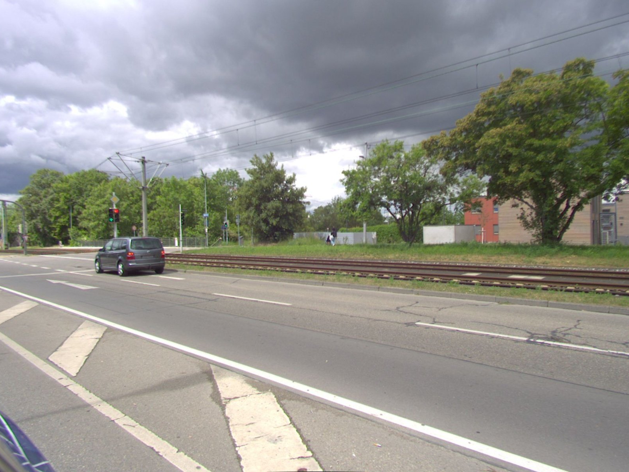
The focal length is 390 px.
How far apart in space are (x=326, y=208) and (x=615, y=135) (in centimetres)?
5856

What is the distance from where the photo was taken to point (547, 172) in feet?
55.0

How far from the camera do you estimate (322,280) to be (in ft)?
40.2

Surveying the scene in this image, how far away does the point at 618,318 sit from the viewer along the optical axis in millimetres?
6615

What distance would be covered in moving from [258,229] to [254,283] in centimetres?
2734

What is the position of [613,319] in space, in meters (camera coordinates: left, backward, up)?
(-5.05, -6.58, -1.37)

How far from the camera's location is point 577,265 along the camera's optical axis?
48.5 ft

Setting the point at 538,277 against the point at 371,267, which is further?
the point at 371,267

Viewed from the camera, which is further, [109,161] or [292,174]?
[292,174]

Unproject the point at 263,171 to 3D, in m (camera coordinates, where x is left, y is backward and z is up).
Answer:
(5.44, -41.70, 6.66)

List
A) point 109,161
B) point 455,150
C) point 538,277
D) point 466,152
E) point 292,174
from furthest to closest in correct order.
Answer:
point 292,174, point 109,161, point 455,150, point 466,152, point 538,277

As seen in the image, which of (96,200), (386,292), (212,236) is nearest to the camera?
(386,292)

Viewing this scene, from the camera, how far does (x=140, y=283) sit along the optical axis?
13876 millimetres

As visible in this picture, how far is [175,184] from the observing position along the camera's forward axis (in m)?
53.5

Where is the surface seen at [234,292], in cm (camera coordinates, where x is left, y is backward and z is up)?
(226, -1115, -154)

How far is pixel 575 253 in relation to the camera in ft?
54.8

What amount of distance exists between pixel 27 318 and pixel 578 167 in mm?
19244

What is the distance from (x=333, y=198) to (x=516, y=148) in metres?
60.3

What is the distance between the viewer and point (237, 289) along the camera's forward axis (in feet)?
38.5

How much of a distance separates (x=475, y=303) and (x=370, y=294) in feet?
8.54

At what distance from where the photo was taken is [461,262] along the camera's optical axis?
702 inches

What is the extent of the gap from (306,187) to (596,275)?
107 feet
